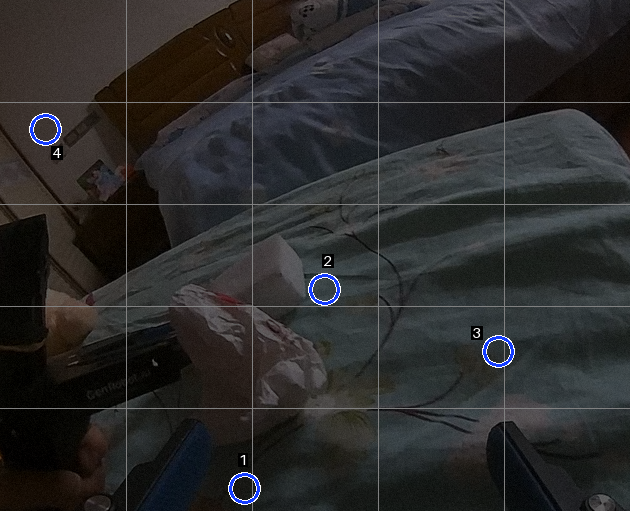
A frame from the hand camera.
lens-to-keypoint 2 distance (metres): 0.240
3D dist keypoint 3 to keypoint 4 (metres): 2.507
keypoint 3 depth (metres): 0.142
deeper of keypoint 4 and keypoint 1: keypoint 4
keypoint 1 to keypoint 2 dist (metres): 0.126
